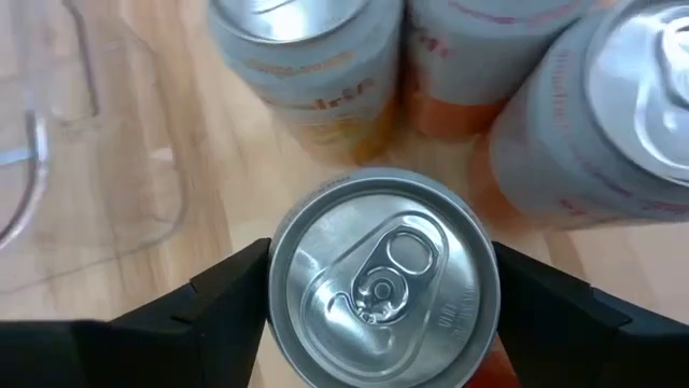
Which of the can seen at [383, 294] or the round aluminium lid seen at [266, 21] survives longer if the picture is cropped downward from its top?
Options: the can | the round aluminium lid
=> the can
Approaching the can seen at [383, 294] to sweep it over to the round aluminium lid seen at [266, 21]: come at it from the left or right, in camera terms?
Options: right | left
=> right
Packing a shelf left to right in the order shown in the photo, does the can seen at [383, 294] go in after or before the round aluminium lid seen at [266, 21]?
Options: before | after
=> after
